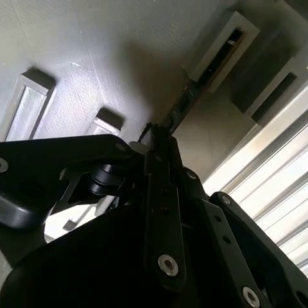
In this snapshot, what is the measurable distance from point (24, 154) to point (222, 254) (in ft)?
0.222

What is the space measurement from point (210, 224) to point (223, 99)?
93 mm

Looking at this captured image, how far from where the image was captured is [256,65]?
14.5 cm

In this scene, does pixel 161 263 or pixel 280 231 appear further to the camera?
pixel 280 231

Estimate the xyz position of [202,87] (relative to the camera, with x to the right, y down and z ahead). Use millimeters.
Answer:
(27, -37, 140)

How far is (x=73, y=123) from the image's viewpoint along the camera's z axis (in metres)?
0.161

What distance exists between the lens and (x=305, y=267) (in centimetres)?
24.0

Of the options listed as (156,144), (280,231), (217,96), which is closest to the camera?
(156,144)

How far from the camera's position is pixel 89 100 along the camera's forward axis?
154 millimetres

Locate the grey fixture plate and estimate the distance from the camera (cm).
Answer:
(92, 52), 14.1 cm

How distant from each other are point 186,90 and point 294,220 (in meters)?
0.148

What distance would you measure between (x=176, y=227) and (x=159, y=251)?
13 millimetres

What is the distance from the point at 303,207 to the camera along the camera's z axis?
0.669ft

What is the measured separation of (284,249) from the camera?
0.747 feet

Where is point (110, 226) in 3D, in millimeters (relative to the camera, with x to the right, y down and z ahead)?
(-13, 22, 77)

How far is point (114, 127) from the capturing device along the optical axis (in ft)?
0.505

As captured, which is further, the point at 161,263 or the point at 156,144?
the point at 156,144

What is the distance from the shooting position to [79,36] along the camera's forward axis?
13.7cm
